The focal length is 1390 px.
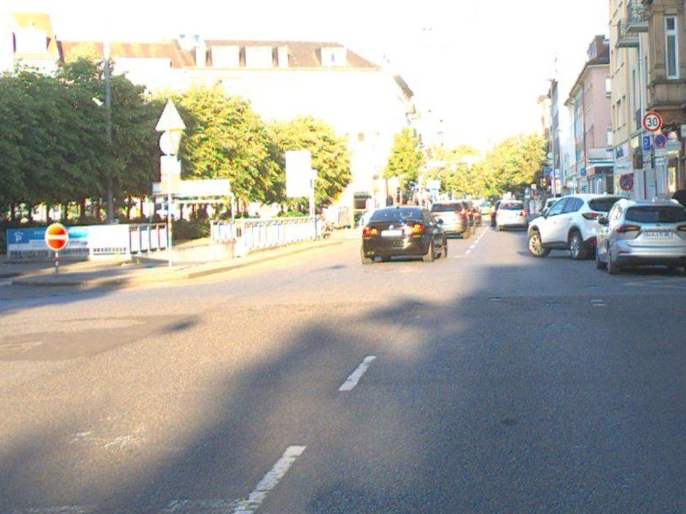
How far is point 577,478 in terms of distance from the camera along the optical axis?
7776 millimetres

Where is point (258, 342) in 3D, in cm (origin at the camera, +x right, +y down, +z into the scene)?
(-93, 91, 1588)

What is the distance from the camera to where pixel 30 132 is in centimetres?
5929

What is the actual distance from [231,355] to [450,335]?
8.46 ft

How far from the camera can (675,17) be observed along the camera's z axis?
158 ft

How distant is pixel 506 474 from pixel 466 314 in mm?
10973

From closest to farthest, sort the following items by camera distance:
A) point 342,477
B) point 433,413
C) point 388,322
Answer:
point 342,477, point 433,413, point 388,322

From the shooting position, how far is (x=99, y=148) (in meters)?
65.0

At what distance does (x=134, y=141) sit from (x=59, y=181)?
17.5 ft

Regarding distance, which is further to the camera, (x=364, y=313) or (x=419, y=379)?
(x=364, y=313)

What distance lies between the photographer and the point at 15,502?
7.77 m

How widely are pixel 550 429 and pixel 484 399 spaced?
4.45 ft

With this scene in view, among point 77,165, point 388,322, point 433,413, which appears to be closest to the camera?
point 433,413

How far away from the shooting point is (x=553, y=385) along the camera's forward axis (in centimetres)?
1170

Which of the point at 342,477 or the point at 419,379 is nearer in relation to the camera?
the point at 342,477

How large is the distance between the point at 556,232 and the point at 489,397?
27015 mm

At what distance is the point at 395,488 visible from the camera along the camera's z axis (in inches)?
295

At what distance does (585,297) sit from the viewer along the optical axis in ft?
68.4

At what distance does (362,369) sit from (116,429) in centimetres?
324

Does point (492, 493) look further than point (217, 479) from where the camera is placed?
No

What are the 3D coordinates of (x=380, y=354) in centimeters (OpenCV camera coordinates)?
(38, 92, 1394)

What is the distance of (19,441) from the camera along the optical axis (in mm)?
9859

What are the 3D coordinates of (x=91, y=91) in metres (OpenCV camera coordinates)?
(-11.42, -7.24, 65.55)
